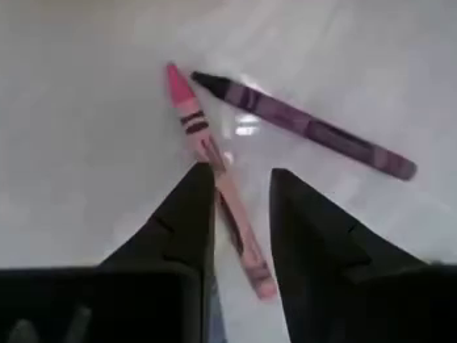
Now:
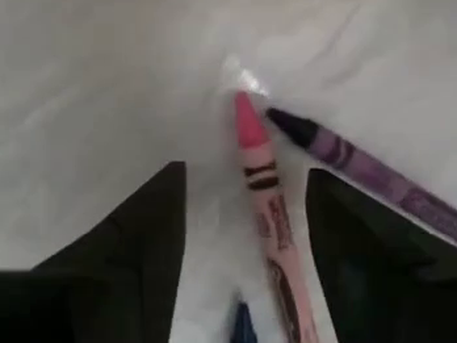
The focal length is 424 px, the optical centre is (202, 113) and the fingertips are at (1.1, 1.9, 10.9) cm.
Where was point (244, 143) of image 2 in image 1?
[177, 99]
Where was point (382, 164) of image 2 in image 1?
[286, 105]
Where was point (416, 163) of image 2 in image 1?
[317, 102]
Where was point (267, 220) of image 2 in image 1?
[202, 155]
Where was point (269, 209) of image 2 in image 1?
[202, 146]
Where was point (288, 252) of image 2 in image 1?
[223, 180]
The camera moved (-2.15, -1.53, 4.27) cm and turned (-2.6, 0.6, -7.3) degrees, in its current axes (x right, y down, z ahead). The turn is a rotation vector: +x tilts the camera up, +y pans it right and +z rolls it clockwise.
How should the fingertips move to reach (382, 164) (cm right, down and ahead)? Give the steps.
Same point in image 1: (286, 105)
Lens distortion: small
With the camera's turn undone = (286, 105) rotated by (2.6, -0.6, 7.3) degrees = (283, 96)
Shift in x = 283 − 382 = -99 px
Pixels from centre = 283 − 202 = 81 px
Depth = (focal length × move right − pixels from centre × move ahead) / shift = (424 × (-2.15) − 81 × 4.27) / (-99) = (-911.6 − 345.87) / (-99) = -1257.47 / (-99) = 12.7 cm
Right of the camera = (x − centre x) × depth / focal length = (382 − 202) × 12.7 / 424 = 5.4 cm
Down from the camera = (y − centre y) × depth / focal length = (164 − 113) × 12.7 / 424 = 1.5 cm
Offset = (right, down, depth) − fingertips = (5.4, 1.5, 12.7) − (1.1, 1.9, 10.9) = (4.3, -0.4, 1.8) cm
Would closing now pinch that exact spot? no
